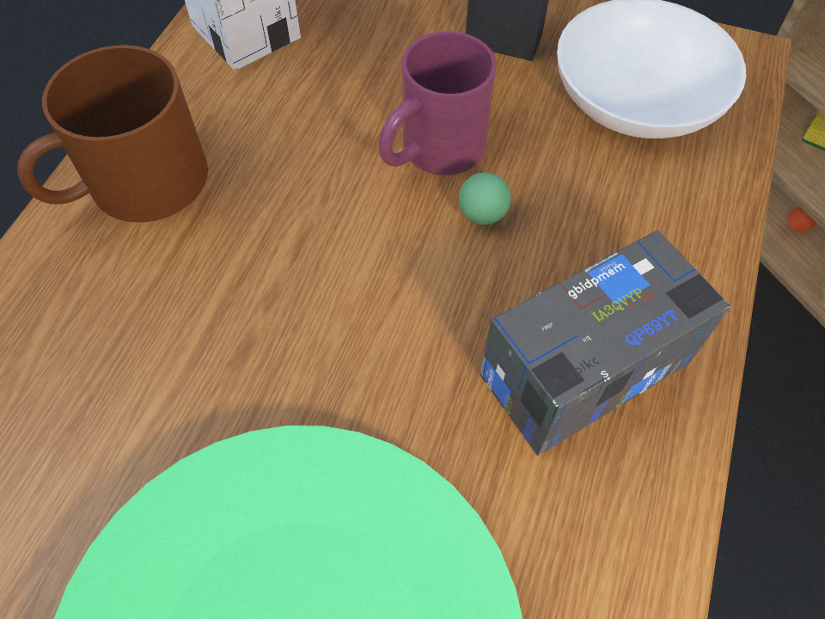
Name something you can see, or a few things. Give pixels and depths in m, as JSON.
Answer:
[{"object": "bowl", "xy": [650, 67], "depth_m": 0.646}, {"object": "mug", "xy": [443, 118], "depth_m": 0.536}]

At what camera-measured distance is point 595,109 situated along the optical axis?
22.47 inches

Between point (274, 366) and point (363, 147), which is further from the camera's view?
point (363, 147)

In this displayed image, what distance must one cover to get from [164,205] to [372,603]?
321 mm

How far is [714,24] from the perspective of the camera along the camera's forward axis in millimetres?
618

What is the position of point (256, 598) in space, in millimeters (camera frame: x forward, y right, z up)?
(425, -89, -165)

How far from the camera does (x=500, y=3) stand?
24.27 inches

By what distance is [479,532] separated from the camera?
425 mm

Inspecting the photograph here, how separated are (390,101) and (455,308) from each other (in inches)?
8.21

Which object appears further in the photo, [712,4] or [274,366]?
[712,4]

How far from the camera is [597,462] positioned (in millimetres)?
471

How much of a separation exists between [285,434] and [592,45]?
426 mm

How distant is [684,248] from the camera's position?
0.555 meters

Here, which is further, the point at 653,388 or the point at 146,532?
the point at 653,388

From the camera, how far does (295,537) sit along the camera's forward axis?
44.2 centimetres

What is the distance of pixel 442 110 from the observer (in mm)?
530

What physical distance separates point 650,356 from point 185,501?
0.284 metres

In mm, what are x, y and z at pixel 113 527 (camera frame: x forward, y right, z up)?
(425, -170, -124)
